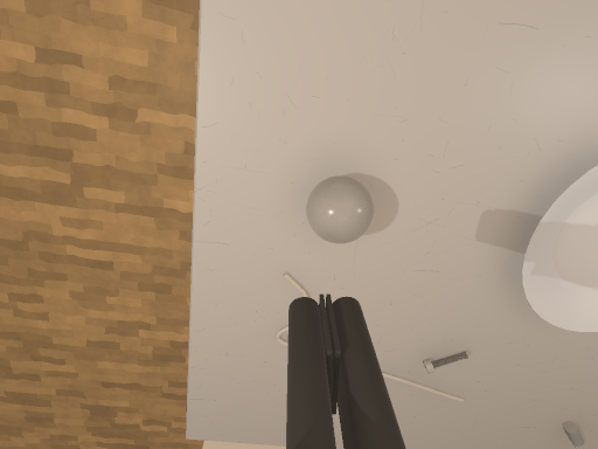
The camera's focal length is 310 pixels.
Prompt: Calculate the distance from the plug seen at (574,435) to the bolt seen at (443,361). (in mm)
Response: 237 millimeters

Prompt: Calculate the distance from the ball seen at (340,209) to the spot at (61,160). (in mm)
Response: 996 millimeters

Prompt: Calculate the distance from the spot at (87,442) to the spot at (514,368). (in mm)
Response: 1771 millimeters

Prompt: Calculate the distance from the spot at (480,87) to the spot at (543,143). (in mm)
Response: 80 millimeters

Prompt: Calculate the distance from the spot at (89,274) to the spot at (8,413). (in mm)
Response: 847 millimeters

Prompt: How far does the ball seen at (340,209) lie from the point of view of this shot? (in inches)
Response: 9.0 inches

